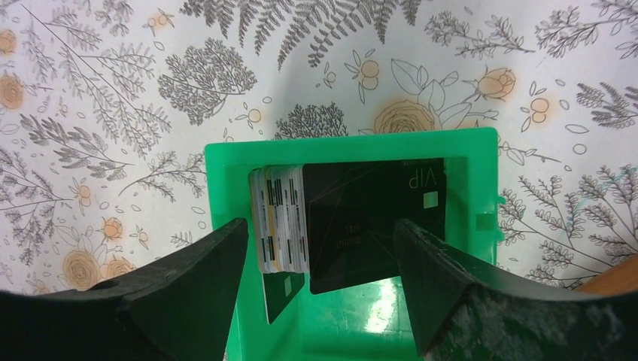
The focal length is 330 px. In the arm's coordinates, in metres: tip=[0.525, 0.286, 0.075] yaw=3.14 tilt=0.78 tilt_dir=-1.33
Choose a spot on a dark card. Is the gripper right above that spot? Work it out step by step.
Dark card: pixel (362, 195)
Going straight down, the gripper lands at: (320, 224)
Error right in the picture ≈ 0.018 m
Error up in the picture ≈ 0.012 m
Picture right, in the arm's axes = (cos(yaw), sin(yaw)) = (cos(3.14), sin(3.14)) = (-1.000, 0.002)
Picture up, in the arm's axes = (-sin(yaw), cos(yaw)) = (-0.002, -1.000)
Move = error right · picture right + error up · picture up = 0.018 · (-1.000, 0.002) + 0.012 · (-0.002, -1.000) = (-0.018, -0.012) m
Goal = tip + move = (0.525, 0.286) + (-0.018, -0.012) = (0.507, 0.274) m
Distance to move = √((-0.018)² + (-0.012)²) = 0.022 m
Lined up (within 0.02 m)? 0.022 ≥ 0.02, so no
